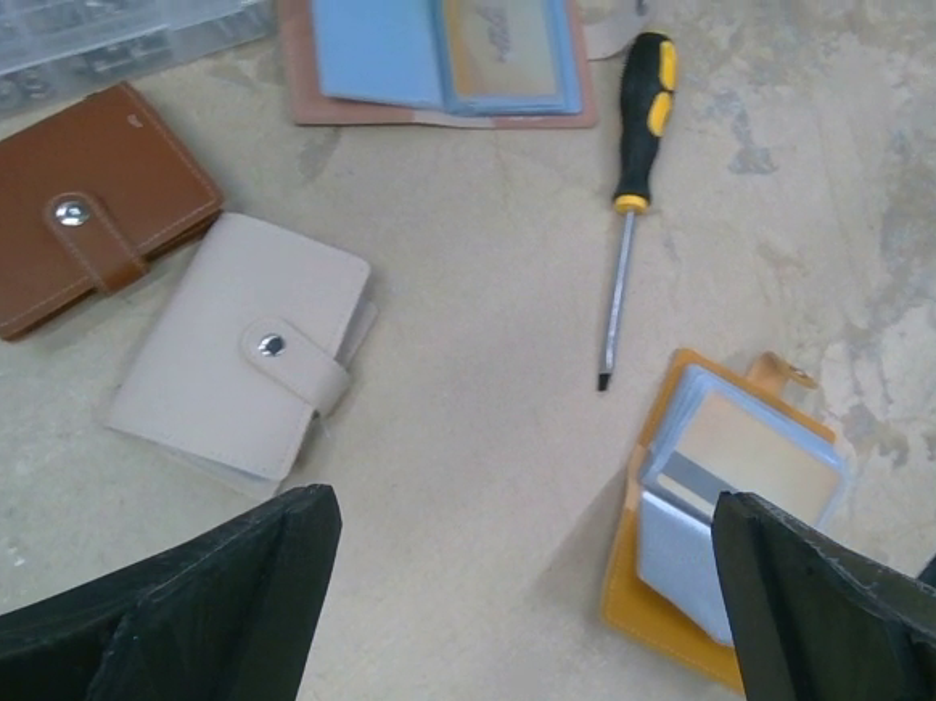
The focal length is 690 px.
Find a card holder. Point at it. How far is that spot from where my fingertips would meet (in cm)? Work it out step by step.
Where the fingertips would meet: pixel (523, 505), depth: about 14.8 cm
Card holder: pixel (41, 224), depth: about 27.7 cm
Ahead = object depth - fingertip depth = 27.7 - 14.8 = 12.9 cm
Right of the fingertips: about -20.2 cm
Down from the fingertips: about -9.2 cm
Distance = sqrt(ahead^2 + right^2 + down^2) = sqrt(12.9^2 + (-20.2)^2 + (-9.2)^2) = 25.7 cm
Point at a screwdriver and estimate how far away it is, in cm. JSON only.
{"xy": [652, 60], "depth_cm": 36.7}
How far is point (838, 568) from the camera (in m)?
0.097
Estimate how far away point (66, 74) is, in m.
0.291
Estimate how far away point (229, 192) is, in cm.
32.2
